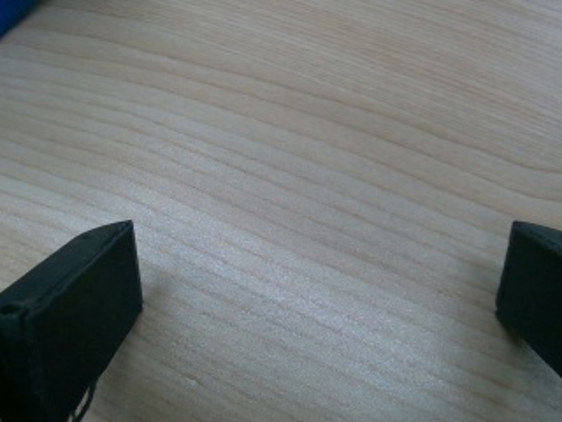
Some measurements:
### Which one is deeper in the image, the point at (448,298) or the point at (58,120)?
the point at (58,120)

### The point at (58,120) from the point at (271,324), distance?
4 inches

### Please verify whether the lens is less than 7 inches from the point at (109,153).
yes

